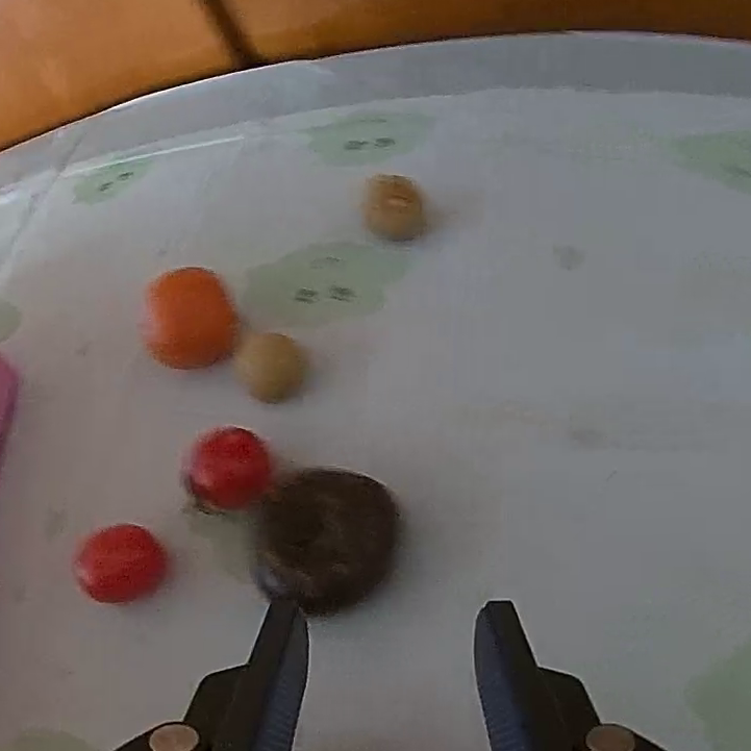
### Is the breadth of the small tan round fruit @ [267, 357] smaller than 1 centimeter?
No

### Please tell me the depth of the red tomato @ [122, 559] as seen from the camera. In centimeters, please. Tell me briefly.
Estimated at 19 centimeters.

